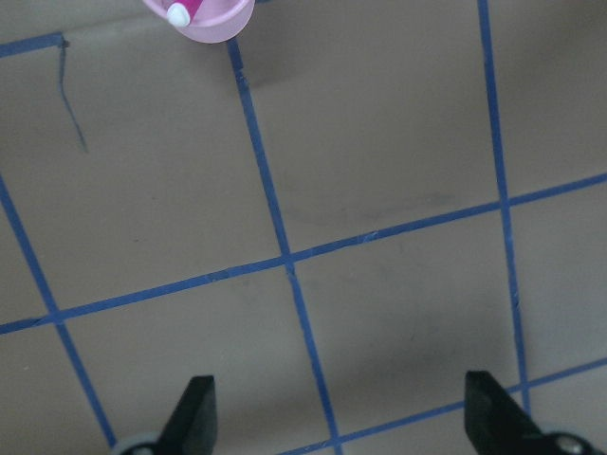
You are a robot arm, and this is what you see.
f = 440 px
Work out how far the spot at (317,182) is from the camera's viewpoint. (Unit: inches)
Depth: 17.3 inches.

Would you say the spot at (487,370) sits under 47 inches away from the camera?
yes

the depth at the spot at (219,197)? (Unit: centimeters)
Roughly 43.2 centimeters.

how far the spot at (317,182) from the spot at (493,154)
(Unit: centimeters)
About 18.5 centimeters.

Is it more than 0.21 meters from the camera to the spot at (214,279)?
yes

